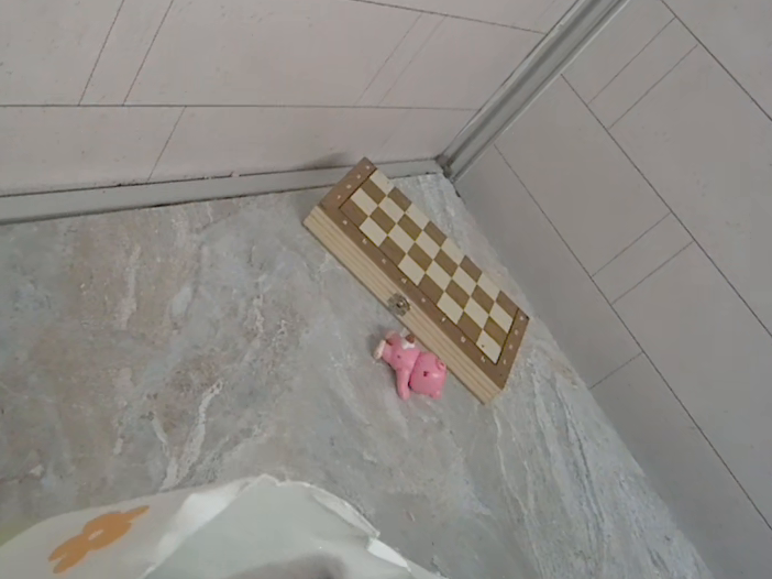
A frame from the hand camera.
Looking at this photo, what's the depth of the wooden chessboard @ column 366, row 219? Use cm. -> around 73.7cm
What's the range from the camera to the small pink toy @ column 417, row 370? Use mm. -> around 665mm
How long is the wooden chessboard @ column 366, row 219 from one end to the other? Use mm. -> around 242mm
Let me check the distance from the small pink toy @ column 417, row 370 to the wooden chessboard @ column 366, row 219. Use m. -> around 0.150m
